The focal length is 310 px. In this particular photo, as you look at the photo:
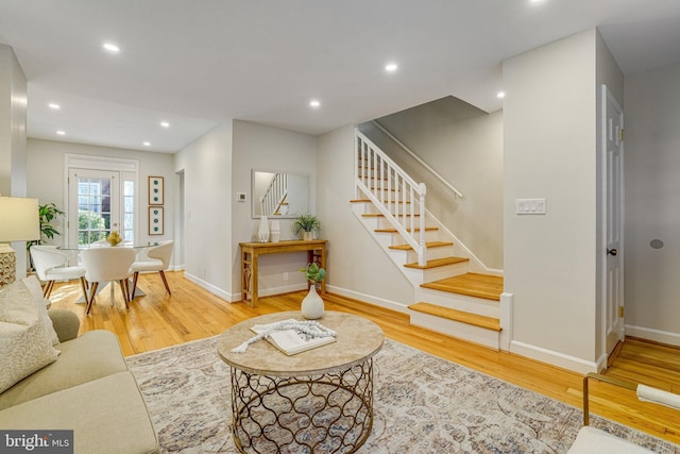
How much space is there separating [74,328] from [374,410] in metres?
1.85

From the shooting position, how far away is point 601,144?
2260 mm

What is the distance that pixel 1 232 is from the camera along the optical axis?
184cm

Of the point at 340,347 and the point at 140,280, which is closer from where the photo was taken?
the point at 340,347

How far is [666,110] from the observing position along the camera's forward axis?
2.73m

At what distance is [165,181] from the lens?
21.7 ft

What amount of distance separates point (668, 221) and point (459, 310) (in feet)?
6.29

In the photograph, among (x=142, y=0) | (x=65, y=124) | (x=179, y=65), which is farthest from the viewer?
(x=65, y=124)

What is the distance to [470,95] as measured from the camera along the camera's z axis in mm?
3336

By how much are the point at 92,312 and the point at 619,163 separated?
576cm

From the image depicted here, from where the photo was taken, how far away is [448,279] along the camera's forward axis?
3789 millimetres

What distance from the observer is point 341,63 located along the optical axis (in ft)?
8.77

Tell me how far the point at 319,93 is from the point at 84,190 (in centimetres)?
525

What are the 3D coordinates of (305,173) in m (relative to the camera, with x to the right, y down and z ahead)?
(-0.54, -0.84, 4.93)

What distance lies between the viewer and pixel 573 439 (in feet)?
5.14

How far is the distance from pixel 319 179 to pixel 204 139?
1987 millimetres

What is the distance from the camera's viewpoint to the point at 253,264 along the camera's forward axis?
13.1ft

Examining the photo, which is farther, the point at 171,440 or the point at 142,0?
the point at 142,0

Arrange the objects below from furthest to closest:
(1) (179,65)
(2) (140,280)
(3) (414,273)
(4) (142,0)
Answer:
(2) (140,280), (3) (414,273), (1) (179,65), (4) (142,0)

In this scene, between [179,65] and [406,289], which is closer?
[179,65]

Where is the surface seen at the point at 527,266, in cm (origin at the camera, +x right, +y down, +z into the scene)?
(150, 32, 251)

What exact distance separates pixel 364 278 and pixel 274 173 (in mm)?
1996

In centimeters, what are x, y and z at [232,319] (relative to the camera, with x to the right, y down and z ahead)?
(-122, 105, 354)
